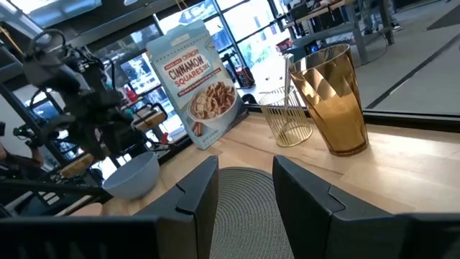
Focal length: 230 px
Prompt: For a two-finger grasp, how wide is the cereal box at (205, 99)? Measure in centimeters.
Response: 18.6 centimeters

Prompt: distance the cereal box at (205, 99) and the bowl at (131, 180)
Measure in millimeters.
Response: 289 millimeters

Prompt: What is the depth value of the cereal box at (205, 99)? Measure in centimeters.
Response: 66.9 centimeters

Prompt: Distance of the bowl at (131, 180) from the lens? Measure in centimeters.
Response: 53.9 centimeters

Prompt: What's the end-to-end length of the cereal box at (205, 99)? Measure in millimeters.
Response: 320 millimeters

